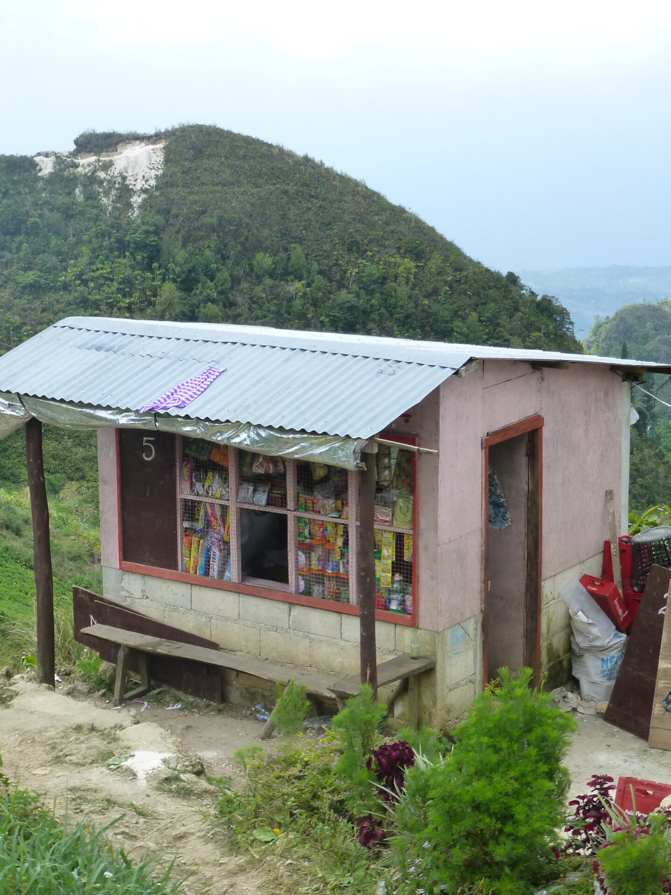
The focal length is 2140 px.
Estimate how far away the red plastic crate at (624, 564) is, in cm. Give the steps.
Endpoints: (621, 536), (625, 598)
Physical span ≈ 43.2 cm
Apparent span = √((625 - 621)² + (598 - 536)²) = 62 px
Distance = focal length × physical span / apparent span = 2140 × 43.2 / 62 = 1491.1 cm
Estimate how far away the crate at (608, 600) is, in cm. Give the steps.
Endpoints: (583, 574), (627, 630)
Physical span ≈ 48.4 cm
Apparent span = √((627 - 583)² + (630 - 574)²) = 71 px
Distance = focal length × physical span / apparent span = 2140 × 48.4 / 71 = 1458.8 cm
